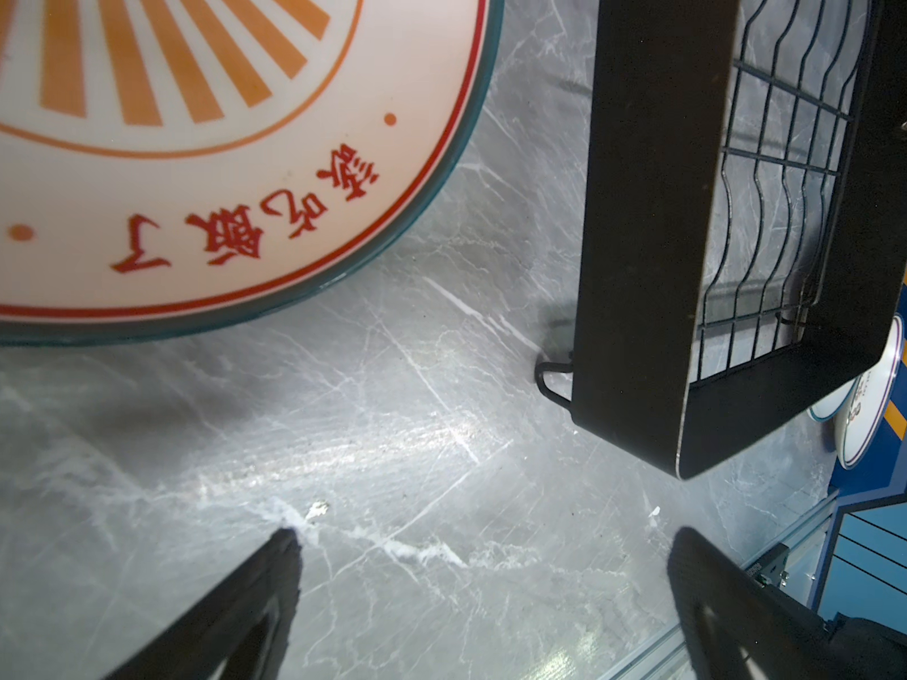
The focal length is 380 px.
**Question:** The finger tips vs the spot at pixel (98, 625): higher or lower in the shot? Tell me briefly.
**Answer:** The finger tips are higher in the shot.

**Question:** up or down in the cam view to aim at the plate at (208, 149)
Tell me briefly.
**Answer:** Up, in its own frame.

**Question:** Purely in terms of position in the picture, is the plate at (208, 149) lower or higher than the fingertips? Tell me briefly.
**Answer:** The plate at (208, 149) is higher in the picture.

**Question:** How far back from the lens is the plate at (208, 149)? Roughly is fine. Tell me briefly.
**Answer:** That's 102 mm.

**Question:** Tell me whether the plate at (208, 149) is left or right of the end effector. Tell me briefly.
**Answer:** My answer: left.

